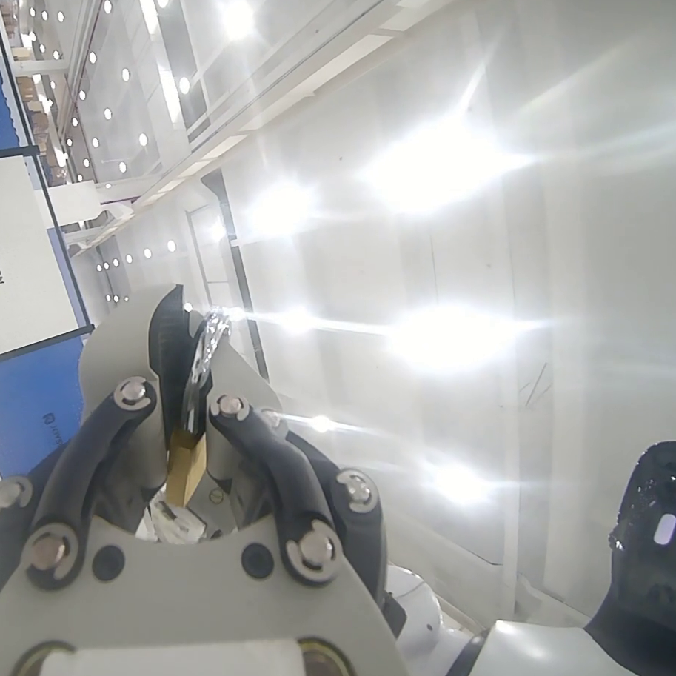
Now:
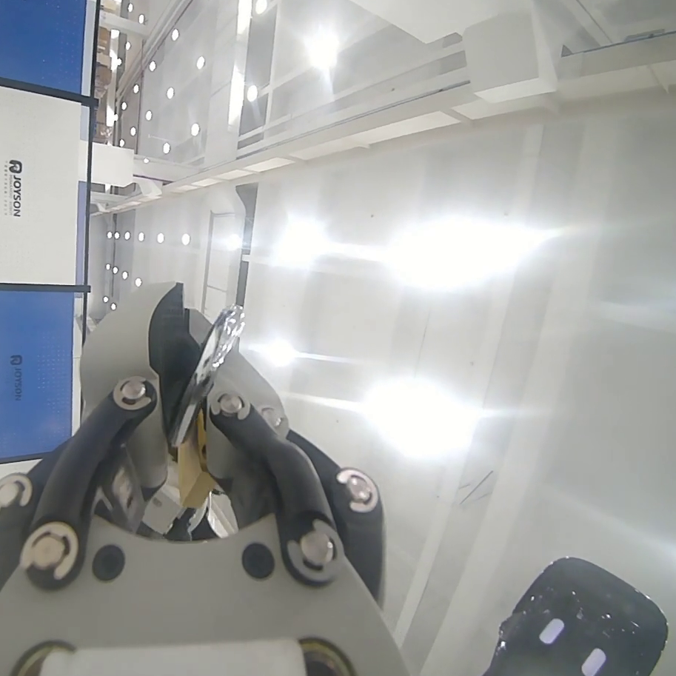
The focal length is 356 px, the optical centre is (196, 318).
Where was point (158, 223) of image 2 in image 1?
[140, 241]
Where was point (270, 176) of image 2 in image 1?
[229, 157]
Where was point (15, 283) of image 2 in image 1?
[23, 345]
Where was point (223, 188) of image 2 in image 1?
[190, 184]
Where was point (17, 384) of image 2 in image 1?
[58, 440]
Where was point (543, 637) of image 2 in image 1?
[658, 539]
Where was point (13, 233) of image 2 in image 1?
[3, 300]
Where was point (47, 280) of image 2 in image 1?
[52, 332]
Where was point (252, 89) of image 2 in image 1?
[183, 81]
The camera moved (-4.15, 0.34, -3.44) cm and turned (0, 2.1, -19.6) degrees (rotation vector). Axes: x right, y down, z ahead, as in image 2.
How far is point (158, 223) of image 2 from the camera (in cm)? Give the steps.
In image 1: (140, 241)
Lens distortion: small
Corrected for the turn = (140, 241) rotated by (0, -2.1, 19.6) degrees = (156, 224)
Parallax in x = 156 - 158 = -2 px, too small to triangulate
Depth ≈ 797.5 cm
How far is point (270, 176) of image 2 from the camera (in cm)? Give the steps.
In image 1: (229, 157)
Lens distortion: small
Corrected for the turn = (229, 157) rotated by (0, -2.1, 19.6) degrees = (268, 176)
Parallax in x = 268 - 270 = -2 px, too small to triangulate
Depth ≈ 574.2 cm
